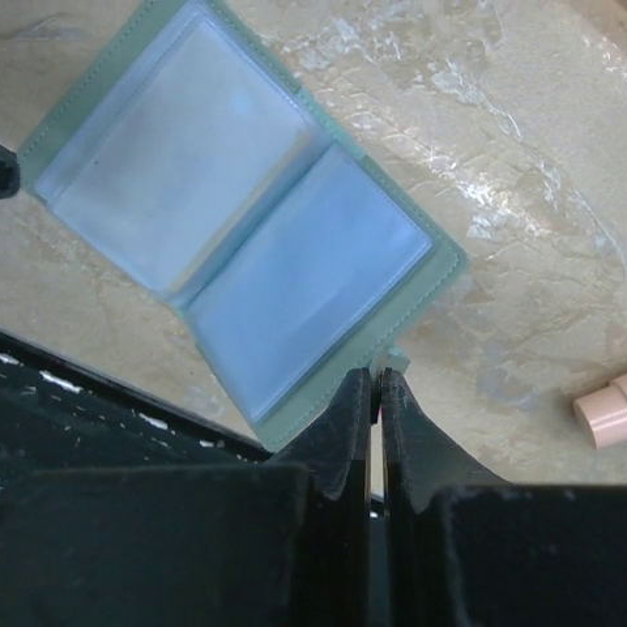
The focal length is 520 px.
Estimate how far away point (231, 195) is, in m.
0.190
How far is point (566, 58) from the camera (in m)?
0.205
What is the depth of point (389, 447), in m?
0.090
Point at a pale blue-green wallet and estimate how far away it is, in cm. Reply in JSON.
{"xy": [187, 157], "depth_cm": 18.8}
